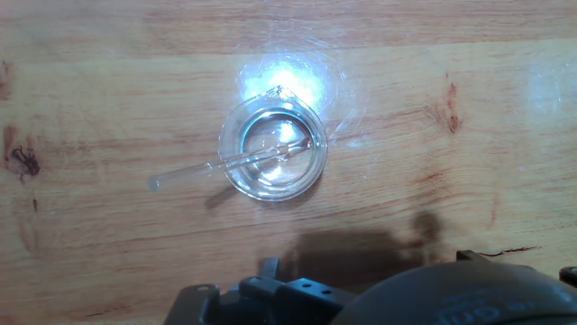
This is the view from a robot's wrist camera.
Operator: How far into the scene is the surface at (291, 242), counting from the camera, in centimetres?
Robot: About 43 centimetres from the camera.
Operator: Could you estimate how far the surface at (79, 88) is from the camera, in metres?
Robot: Approximately 0.43 metres.
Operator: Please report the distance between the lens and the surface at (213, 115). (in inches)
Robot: Close to 17 inches.
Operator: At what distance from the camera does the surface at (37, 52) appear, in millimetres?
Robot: It's about 428 millimetres away.
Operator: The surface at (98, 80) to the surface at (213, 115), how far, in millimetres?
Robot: I get 124 millimetres.
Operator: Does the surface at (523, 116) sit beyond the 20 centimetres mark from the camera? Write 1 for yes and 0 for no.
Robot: 1
